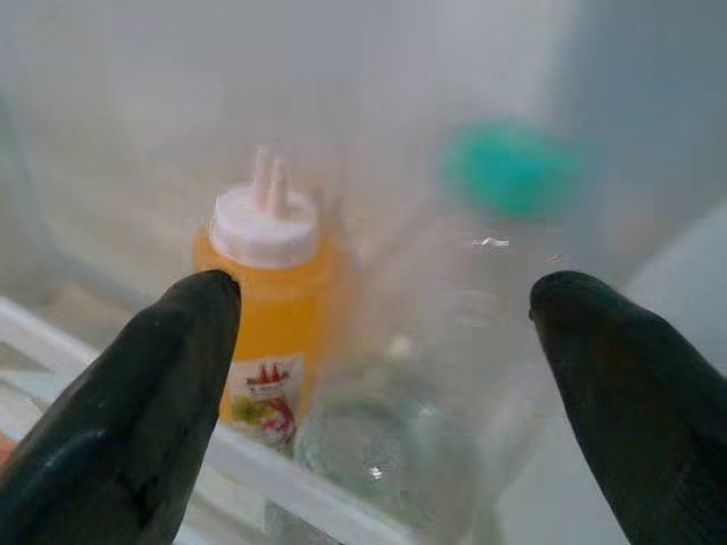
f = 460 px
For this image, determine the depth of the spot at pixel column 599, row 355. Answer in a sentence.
Looking through the camera, the spot at pixel column 599, row 355 is about 7.5cm away.

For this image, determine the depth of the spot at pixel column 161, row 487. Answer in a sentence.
Looking through the camera, the spot at pixel column 161, row 487 is about 6.3cm away.

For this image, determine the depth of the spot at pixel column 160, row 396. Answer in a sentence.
Looking through the camera, the spot at pixel column 160, row 396 is about 6.1cm away.

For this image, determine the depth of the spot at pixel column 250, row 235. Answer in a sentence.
Looking through the camera, the spot at pixel column 250, row 235 is about 14.3cm away.

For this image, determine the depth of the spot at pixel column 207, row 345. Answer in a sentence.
Looking through the camera, the spot at pixel column 207, row 345 is about 7.7cm away.

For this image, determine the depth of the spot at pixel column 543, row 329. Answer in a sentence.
Looking through the camera, the spot at pixel column 543, row 329 is about 9.5cm away.

